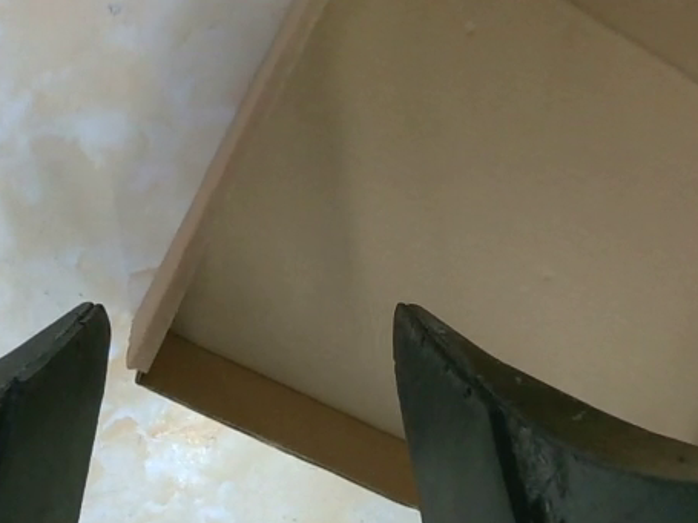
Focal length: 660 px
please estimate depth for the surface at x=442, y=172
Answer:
0.257 meters.
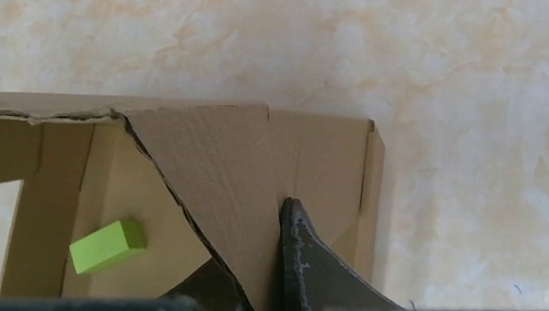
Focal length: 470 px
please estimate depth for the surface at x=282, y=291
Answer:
0.104 meters.
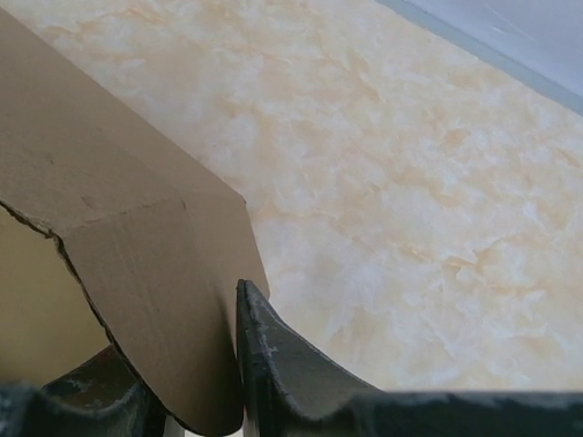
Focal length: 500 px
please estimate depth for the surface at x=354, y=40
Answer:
0.422 meters.
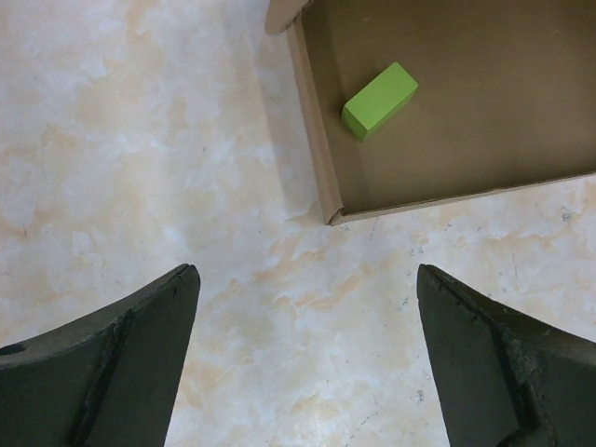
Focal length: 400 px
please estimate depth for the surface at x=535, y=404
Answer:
0.072 meters.
